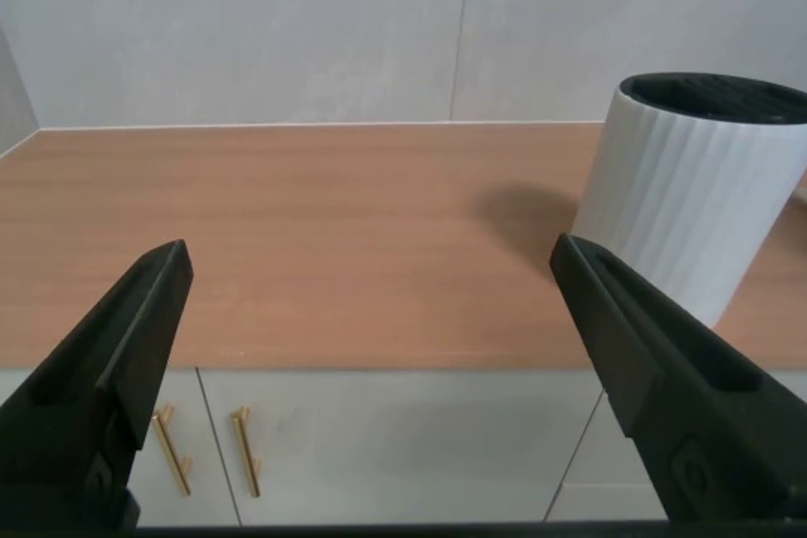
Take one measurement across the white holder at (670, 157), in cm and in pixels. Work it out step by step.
True span ≈ 13.7 cm
Endpoints: (606, 121), (776, 219)
Apparent span = √((776 − 606)² + (219 − 121)²) = 196 px
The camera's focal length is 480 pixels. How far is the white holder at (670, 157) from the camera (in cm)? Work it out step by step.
Depth = focal length × true span ÷ apparent span = 480 × 13.7 ÷ 196 = 33.6 cm
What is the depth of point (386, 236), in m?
0.533
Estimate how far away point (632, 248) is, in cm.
37.7
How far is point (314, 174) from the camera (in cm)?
67.8
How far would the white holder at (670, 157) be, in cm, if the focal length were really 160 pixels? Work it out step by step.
Depth = focal length × true span ÷ apparent span = 160 × 13.7 ÷ 196 = 11.2 cm
